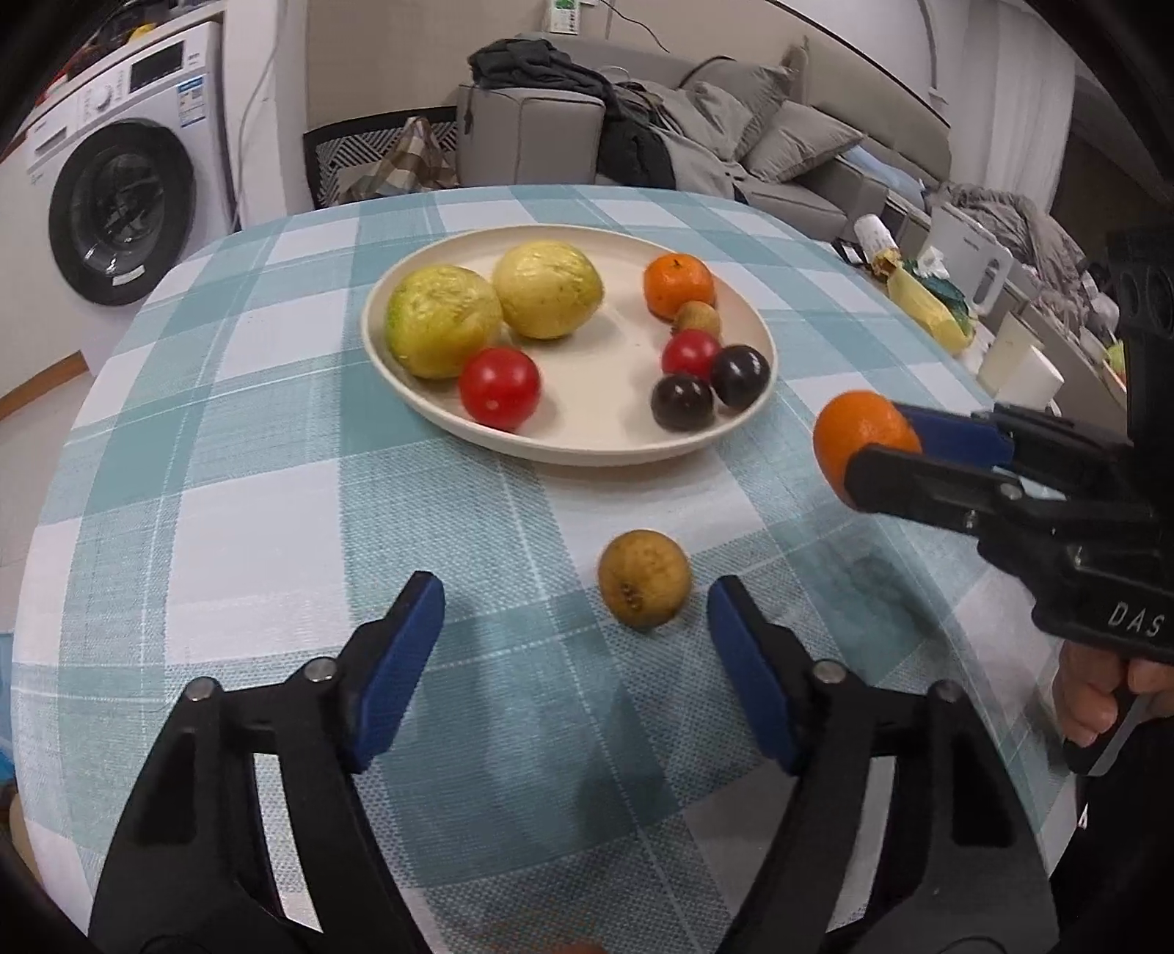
please estimate depth for the large orange at (858, 419)
I need it in meters. Round it. Answer: 0.11 m.
I'm about to grab the small tan fruit at (646, 577). How wide is it? I need it in meters. Round it. Answer: 0.03 m.
What's the camera depth reading for the small tan fruit at (646, 577)? I need it in meters. Round it. Answer: 0.12 m.
Can you measure the small tan fruit at (646, 577) to the large orange at (858, 419)? I need it in meters. Round it. Answer: 0.08 m.
